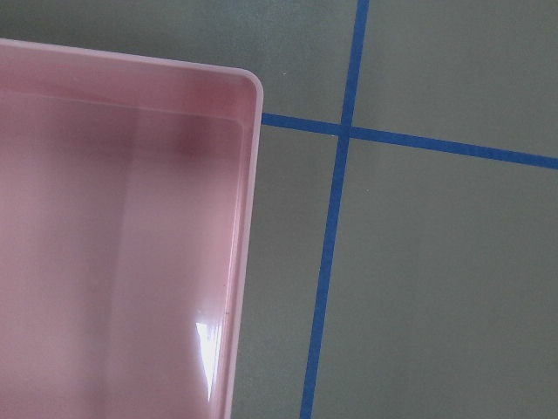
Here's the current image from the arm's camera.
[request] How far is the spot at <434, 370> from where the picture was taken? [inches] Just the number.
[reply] 14.5
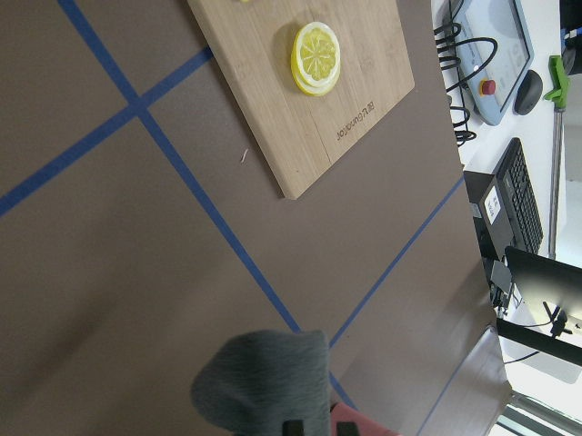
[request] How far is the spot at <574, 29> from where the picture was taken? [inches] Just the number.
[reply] 49.4
